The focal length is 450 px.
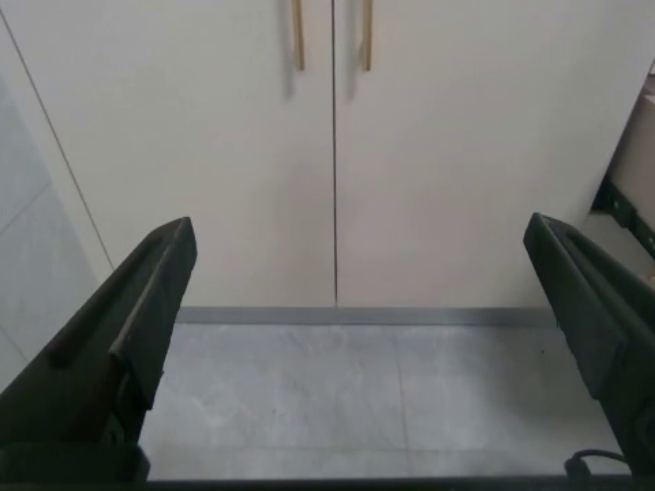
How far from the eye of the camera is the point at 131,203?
2.349 feet

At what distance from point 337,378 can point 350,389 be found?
0.03 m

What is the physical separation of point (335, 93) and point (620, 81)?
1.252 feet

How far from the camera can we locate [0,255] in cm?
57.3

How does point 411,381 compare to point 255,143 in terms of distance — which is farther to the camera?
point 411,381

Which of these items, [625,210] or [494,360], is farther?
[494,360]

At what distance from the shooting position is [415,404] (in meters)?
0.83

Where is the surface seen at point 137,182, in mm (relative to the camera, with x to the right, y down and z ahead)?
(-298, -99, 689)

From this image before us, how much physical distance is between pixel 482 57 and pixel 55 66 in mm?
556

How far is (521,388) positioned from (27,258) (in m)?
0.88

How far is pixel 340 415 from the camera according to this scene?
32.45 inches

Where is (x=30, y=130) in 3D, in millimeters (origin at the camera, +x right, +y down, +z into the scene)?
(-426, -165, 629)

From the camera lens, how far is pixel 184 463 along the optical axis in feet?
2.50

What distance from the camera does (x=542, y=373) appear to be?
2.879 ft

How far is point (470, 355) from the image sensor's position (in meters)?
0.91

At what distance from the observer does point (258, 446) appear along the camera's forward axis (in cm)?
78.3

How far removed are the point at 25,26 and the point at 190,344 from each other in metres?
0.63

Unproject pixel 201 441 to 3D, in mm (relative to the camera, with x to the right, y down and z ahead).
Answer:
(-229, 354, 789)

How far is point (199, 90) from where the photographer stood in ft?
1.95

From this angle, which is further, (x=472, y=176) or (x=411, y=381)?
(x=411, y=381)

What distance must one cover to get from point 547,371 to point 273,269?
1.930ft
